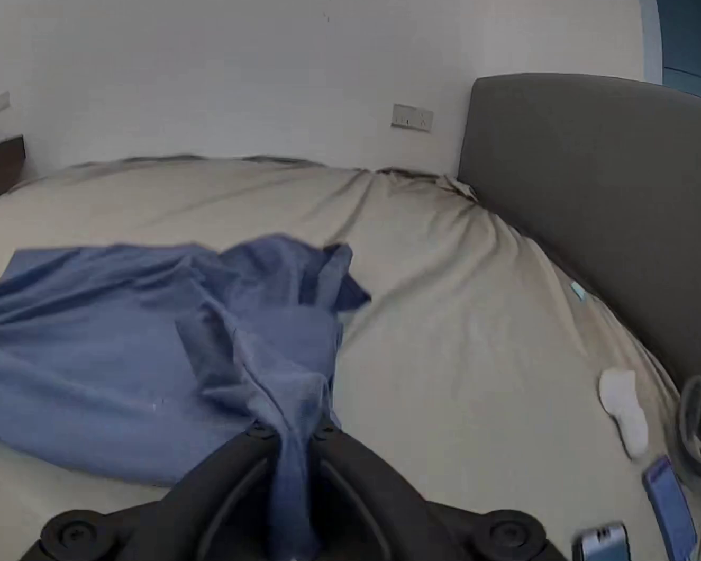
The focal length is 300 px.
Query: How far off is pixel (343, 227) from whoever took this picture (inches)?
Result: 24 inches
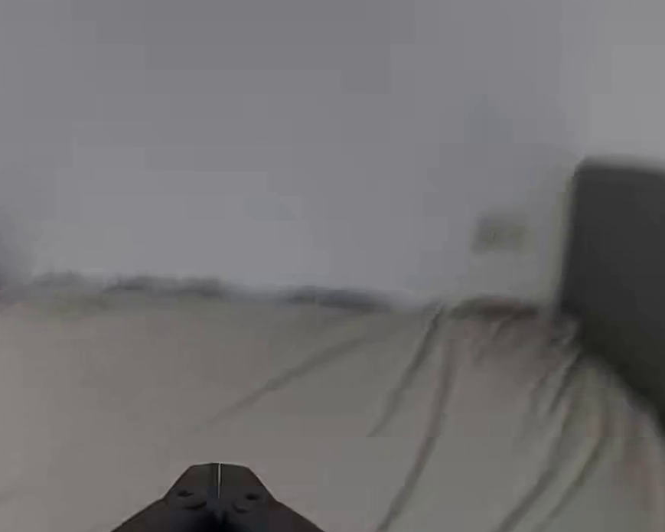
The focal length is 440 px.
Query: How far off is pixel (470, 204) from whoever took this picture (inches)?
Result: 54 inches
